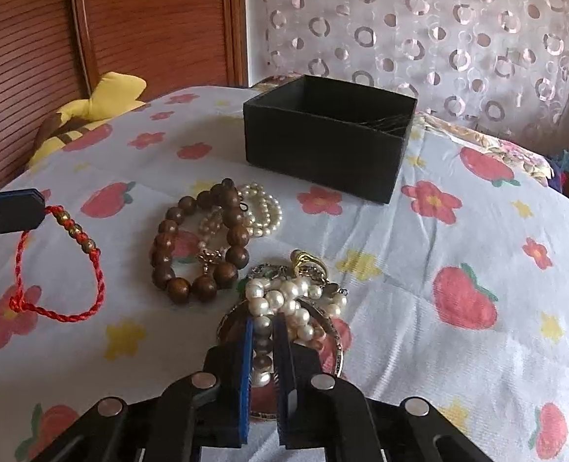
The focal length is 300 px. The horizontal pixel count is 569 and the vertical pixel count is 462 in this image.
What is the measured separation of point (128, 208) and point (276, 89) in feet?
0.557

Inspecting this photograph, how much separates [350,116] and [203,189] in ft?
0.591

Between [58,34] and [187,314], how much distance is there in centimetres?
91.8

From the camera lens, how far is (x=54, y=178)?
260mm

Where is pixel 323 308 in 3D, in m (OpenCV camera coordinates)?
(0.020, 0.038, 0.146)

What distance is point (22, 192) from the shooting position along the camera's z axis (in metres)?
0.108

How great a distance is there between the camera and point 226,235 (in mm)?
180

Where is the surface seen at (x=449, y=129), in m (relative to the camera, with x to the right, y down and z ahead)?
(0.693, -0.429, 1.081)

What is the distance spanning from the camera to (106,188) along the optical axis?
9.43 inches

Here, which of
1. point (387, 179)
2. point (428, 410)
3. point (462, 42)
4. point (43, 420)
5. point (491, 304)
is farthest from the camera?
point (462, 42)

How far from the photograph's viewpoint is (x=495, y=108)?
4.961ft

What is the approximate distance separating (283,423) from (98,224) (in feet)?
0.674

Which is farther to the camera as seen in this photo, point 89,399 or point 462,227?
point 462,227

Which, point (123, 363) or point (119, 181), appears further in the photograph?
point (119, 181)

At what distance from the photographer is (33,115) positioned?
575 millimetres

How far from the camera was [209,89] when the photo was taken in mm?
463

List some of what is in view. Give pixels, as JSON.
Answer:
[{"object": "wooden headboard", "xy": [19, 39]}]

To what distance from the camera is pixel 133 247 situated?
0.605 ft
